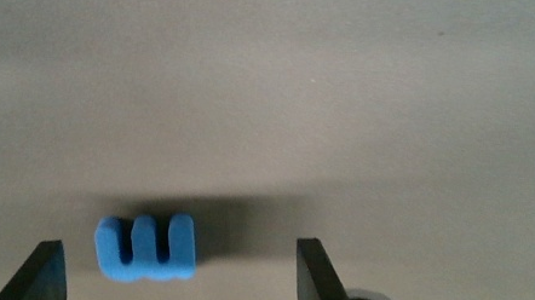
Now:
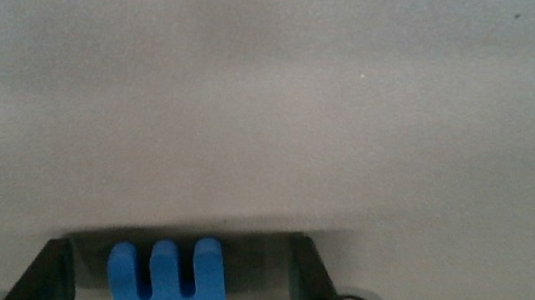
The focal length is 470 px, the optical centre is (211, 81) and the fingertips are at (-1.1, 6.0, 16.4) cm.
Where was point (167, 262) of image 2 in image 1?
[148, 236]
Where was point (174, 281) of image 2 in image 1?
[153, 249]
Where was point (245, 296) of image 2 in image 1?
[213, 259]
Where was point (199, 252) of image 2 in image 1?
[175, 225]
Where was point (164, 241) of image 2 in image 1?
[145, 216]
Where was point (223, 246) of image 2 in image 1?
[196, 220]
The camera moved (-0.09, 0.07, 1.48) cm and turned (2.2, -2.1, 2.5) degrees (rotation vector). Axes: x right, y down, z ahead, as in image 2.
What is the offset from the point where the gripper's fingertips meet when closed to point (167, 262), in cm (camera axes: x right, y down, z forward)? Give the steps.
In image 1: (148, 236)
Lens distortion: small
With the camera's turn undone = (148, 236) rotated by (-2.2, 2.1, -2.5) degrees = (172, 258)
Disparity in x = 172 - 167 = 5 px, too small to triangulate
Estimated depth ≈ 14.3 cm
Right of the camera = (x - centre x) × depth / focal length = (167 - 211) × 14.3 / 470 = -1.3 cm
Down from the camera = (y - centre y) × depth / focal length = (262 - 81) × 14.3 / 470 = 5.5 cm
Offset = (right, down, depth) - fingertips = (-1.3, 5.5, 14.3) - (-1.1, 6.0, 16.4) = (-0.2, -0.5, -2.1) cm
Between the fingers? yes
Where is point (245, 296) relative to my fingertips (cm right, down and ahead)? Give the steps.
In image 1: (213, 259)
Lens distortion: small
With the camera's turn undone = (213, 259) rotated by (-2.2, 2.1, -2.5) degrees = (239, 280)
Disparity in y = 280 - 296 = -16 px
Pixels from centre = 280 - 81 = 199 px
Depth = (focal length × move down - pixels from centre × move ahead) / disparity = (470 × 0.07 - 199 × 1.48) / (-16) = (32.9 - 294.52) / (-16) = -261.62 / (-16) = 16.4 cm
Right of the camera = (x - centre x) × depth / focal length = (245 - 211) × 16.4 / 470 = 1.2 cm
Down from the camera = (y - centre y) × depth / focal length = (296 - 81) × 16.4 / 470 = 7.5 cm
Offset = (right, down, depth) - fingertips = (1.2, 7.5, 16.4) - (-1.1, 6.0, 16.4) = (2.3, 1.5, 0.0) cm
Between the fingers? maybe
